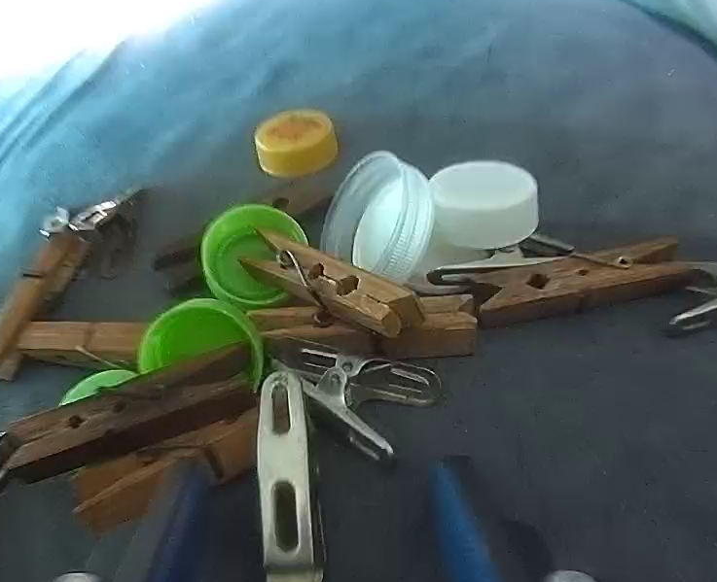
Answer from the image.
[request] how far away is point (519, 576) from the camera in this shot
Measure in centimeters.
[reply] about 7.5cm
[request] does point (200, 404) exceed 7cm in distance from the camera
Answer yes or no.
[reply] yes
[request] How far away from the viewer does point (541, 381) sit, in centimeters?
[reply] about 13.7cm
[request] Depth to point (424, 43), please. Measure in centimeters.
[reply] about 27.6cm
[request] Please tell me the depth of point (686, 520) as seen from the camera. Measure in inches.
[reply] about 4.2in
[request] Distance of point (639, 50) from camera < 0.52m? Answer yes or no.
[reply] yes
